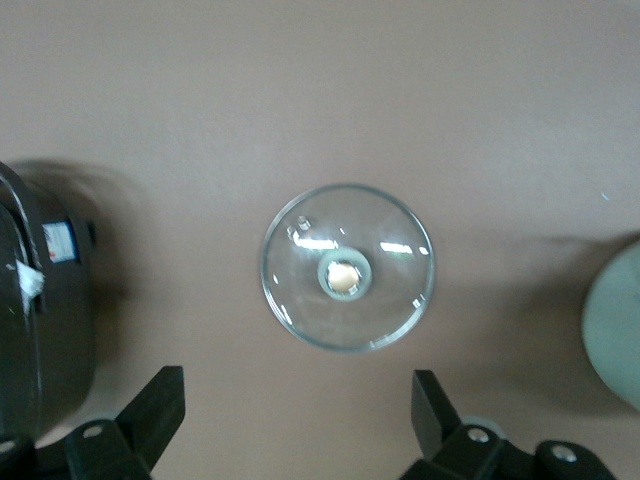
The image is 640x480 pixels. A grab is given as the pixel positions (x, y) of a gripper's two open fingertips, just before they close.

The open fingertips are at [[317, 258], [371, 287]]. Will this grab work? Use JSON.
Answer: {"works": true}

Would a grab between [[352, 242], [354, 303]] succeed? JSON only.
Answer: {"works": true}

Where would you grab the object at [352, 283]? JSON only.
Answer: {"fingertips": [[343, 243], [345, 302]]}

